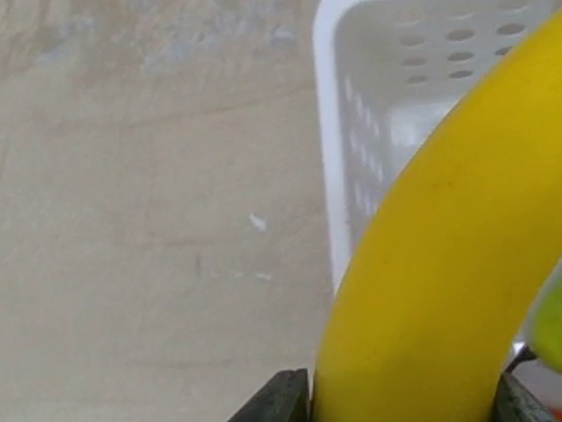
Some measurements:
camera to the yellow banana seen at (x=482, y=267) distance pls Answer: 4.2 inches.
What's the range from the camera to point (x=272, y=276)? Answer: 11.1 inches.
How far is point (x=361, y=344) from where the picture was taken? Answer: 4.3 inches.
